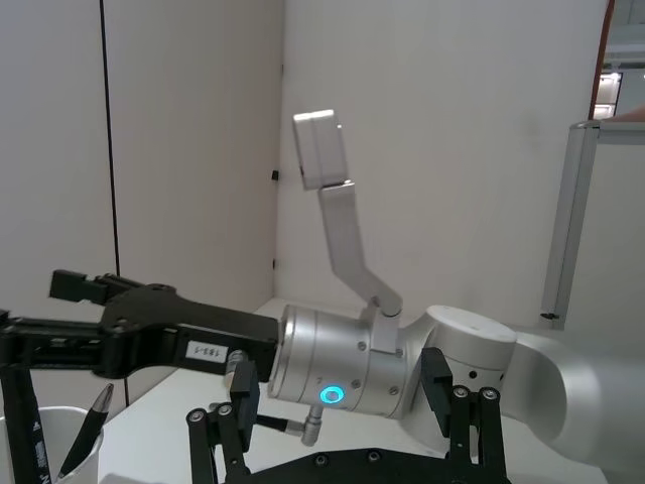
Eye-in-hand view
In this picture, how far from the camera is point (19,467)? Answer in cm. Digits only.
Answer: 19.6
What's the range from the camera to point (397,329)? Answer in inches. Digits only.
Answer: 9.3
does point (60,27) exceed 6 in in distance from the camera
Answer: Yes
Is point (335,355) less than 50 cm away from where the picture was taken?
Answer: Yes
